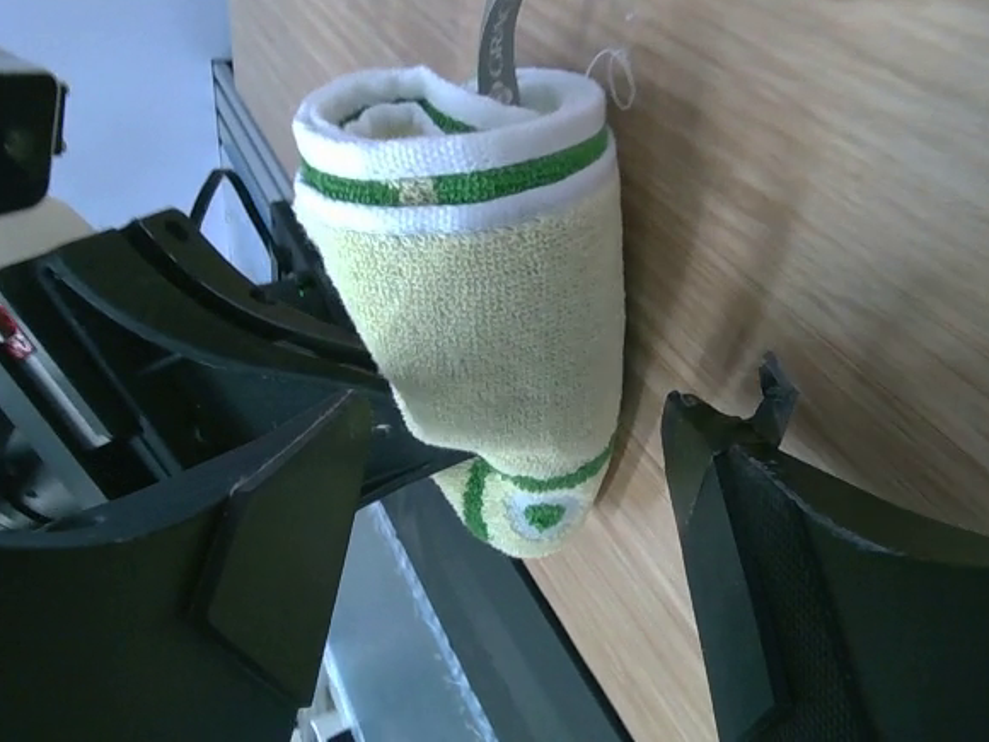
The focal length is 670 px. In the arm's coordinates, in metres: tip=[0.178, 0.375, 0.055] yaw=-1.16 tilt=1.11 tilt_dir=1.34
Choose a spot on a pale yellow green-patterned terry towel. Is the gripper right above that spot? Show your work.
Pale yellow green-patterned terry towel: at (459, 212)
Going straight down, the gripper lands at: (559, 400)
Error right in the image ~ 0.005 m (measured parallel to the ground, though from here the point appears left of the landing spot)
Error up in the image ~ 0.046 m
Image right, in the arm's axes = (cos(yaw), sin(yaw)) = (cos(-1.16), sin(-1.16)) = (0.399, -0.917)
Image up, in the arm's axes = (-sin(yaw), cos(yaw)) = (0.917, 0.399)
Move = error right * image right + error up * image up = 0.005 * (0.399, -0.917) + 0.046 * (0.917, 0.399) = (0.044, 0.014) m
Target = tip + move = (0.178, 0.375) + (0.044, 0.014) = (0.222, 0.389) m
Length of the move = sqrt(0.044**2 + 0.014**2) = 0.046 m
Lined up (within 0.02 m)? 0.046 >= 0.02, so no
